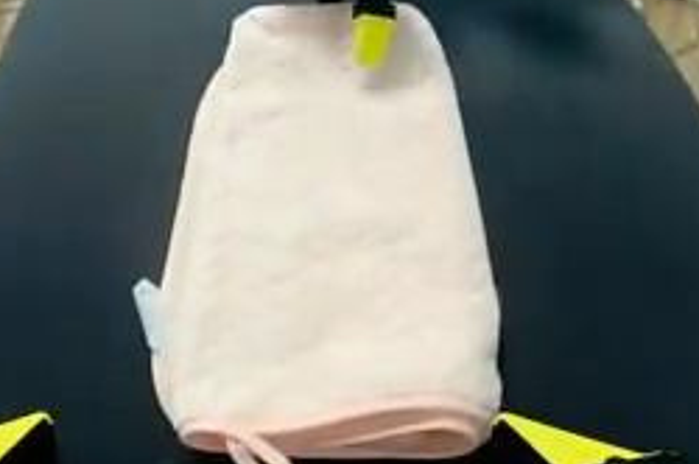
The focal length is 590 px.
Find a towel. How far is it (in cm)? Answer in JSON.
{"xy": [325, 317], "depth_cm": 30.6}
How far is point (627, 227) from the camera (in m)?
0.374
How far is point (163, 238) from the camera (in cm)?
38.6
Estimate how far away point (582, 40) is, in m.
0.505
